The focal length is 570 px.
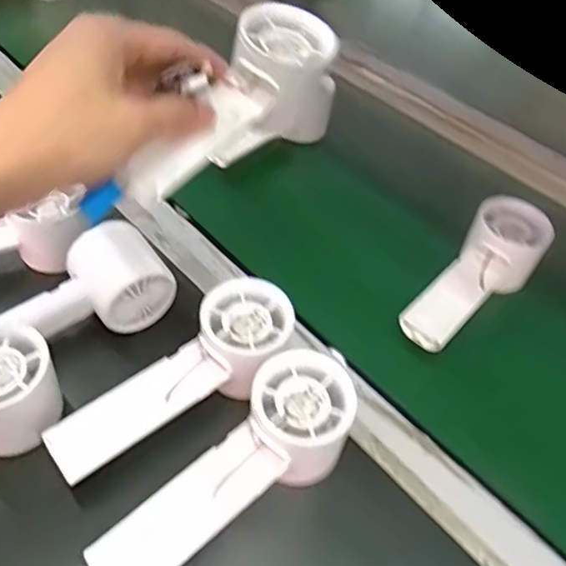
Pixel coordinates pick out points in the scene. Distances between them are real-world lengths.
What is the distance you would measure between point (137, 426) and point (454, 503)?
0.625 feet

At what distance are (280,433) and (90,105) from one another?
0.632 feet

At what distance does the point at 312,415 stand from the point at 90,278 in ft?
0.580

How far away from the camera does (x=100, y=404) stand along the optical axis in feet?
1.091

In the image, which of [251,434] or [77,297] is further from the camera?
[77,297]

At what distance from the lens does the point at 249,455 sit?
32.2 centimetres

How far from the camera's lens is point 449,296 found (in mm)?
424

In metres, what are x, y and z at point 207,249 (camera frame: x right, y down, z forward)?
(-0.063, -0.028, 0.470)

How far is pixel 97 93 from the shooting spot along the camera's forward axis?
0.239 metres

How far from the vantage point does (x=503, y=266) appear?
0.445m

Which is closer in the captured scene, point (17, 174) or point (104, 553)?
point (17, 174)

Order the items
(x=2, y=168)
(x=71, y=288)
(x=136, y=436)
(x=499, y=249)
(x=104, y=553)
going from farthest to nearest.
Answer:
(x=499, y=249) > (x=71, y=288) > (x=136, y=436) > (x=104, y=553) > (x=2, y=168)

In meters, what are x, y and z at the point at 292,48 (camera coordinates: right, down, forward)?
(0.006, -0.142, 0.339)

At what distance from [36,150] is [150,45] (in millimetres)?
84

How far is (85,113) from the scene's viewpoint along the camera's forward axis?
240 mm

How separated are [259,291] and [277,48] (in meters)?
0.152

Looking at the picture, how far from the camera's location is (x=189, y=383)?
1.126ft

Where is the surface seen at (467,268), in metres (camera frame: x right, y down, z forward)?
(0.142, -0.011, 0.443)

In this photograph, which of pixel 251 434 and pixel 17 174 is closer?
pixel 17 174

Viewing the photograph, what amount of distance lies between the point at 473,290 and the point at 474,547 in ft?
0.578

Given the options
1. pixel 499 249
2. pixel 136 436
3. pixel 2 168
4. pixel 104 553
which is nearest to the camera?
pixel 2 168

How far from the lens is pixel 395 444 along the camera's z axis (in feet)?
1.198

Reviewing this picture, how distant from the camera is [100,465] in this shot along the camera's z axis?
30.8 cm
